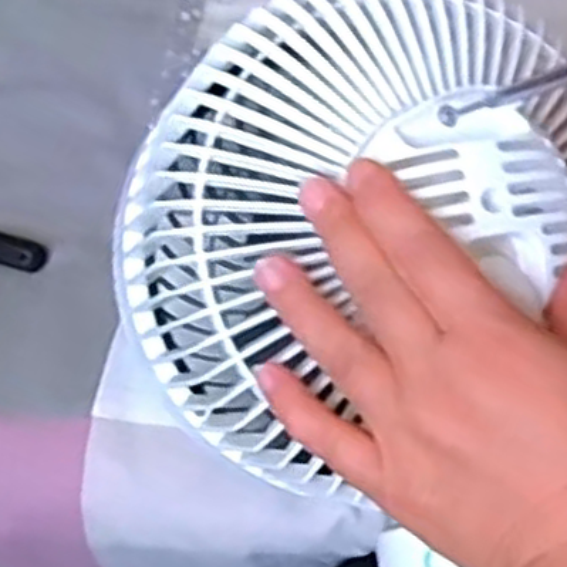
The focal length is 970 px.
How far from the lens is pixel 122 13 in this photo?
690mm

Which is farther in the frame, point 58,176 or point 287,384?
point 58,176

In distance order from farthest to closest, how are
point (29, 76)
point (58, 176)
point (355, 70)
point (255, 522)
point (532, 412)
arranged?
1. point (29, 76)
2. point (58, 176)
3. point (255, 522)
4. point (355, 70)
5. point (532, 412)

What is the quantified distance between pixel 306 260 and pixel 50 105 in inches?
13.97

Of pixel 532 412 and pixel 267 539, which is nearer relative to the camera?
pixel 532 412

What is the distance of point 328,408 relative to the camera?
0.331 m

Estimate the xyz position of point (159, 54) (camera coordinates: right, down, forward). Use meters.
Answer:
(-0.081, -0.151, 0.657)

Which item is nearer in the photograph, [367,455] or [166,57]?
[367,455]

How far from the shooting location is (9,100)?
0.657 meters

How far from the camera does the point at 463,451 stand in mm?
296

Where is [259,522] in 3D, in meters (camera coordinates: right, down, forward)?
(-0.011, 0.114, 0.462)

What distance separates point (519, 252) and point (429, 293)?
0.182 feet

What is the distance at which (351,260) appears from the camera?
1.077ft

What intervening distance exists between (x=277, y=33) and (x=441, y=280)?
123 mm

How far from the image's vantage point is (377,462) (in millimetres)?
316

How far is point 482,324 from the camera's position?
297mm

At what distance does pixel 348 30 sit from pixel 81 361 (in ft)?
0.749

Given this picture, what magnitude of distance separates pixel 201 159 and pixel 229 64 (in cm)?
3.9

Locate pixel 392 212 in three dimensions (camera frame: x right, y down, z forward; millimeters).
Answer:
(36, -23, 318)

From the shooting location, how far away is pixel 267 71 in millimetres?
365

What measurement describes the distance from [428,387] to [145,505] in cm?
21.3

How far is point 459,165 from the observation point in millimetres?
337

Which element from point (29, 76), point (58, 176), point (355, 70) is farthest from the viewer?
point (29, 76)
